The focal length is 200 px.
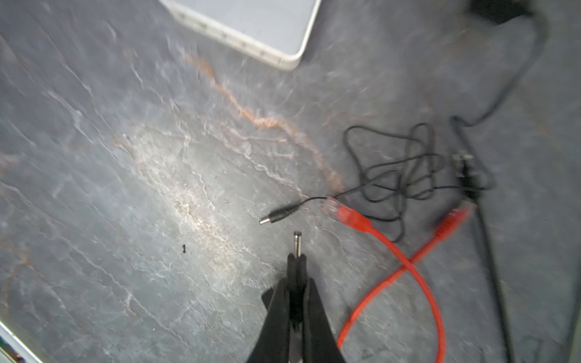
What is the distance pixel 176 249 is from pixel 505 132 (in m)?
0.320

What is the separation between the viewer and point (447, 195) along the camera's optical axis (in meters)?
0.197

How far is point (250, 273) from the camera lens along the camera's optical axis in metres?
0.188

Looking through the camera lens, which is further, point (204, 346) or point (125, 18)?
point (204, 346)

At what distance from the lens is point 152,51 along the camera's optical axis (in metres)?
0.153

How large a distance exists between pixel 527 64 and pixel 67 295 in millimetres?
451

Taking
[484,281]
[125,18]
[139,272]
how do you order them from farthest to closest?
1. [484,281]
2. [139,272]
3. [125,18]

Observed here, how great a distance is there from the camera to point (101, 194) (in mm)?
165

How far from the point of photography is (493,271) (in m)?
0.212

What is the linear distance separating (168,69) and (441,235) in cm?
26.8

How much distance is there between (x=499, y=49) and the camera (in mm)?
181

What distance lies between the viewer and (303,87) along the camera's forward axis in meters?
0.168

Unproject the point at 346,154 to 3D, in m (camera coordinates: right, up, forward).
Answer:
(0.046, 0.017, 0.181)

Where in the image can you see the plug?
[297, 245]

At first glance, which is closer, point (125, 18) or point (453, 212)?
point (125, 18)

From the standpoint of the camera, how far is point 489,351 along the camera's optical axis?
0.233 meters

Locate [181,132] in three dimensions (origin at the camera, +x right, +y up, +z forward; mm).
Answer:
(-91, 31, 164)

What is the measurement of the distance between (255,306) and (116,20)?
24.6cm
